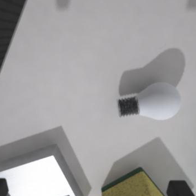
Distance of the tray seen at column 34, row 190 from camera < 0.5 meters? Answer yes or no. yes
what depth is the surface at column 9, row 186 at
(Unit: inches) 7.8 inches
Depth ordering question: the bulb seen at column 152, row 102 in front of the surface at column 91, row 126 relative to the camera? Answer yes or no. yes
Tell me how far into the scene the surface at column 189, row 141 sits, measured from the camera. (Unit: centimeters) 19.1 centimeters
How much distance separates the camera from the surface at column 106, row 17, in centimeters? 14.5 centimeters
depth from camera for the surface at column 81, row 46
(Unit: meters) 0.152 meters
